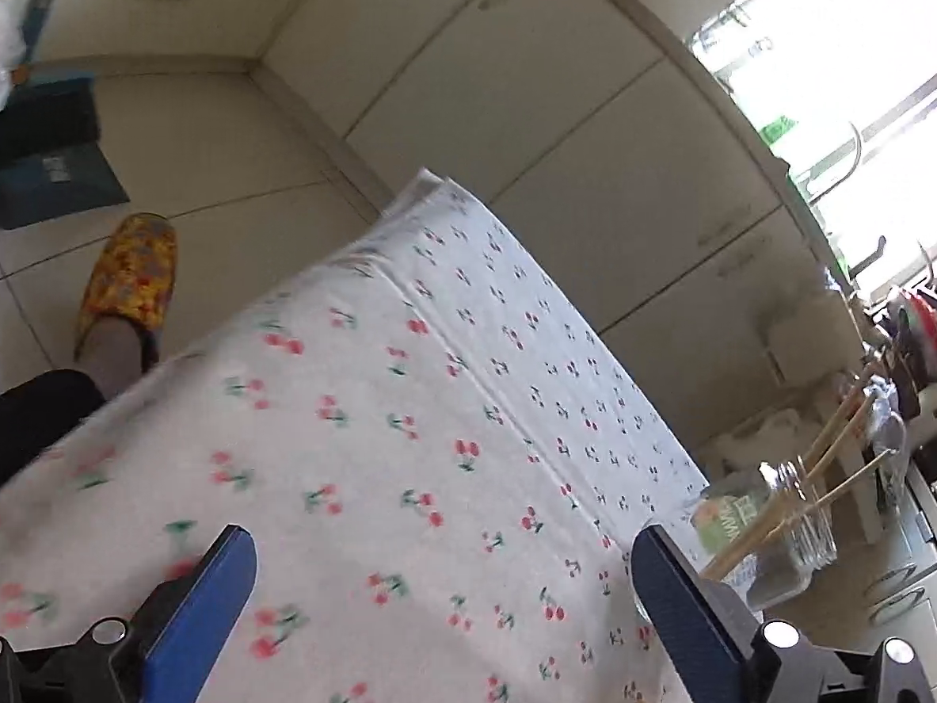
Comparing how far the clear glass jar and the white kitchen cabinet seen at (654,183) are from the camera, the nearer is the clear glass jar.
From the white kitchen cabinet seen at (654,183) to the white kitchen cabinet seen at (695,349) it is 36 centimetres.
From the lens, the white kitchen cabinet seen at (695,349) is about 96 centimetres away.
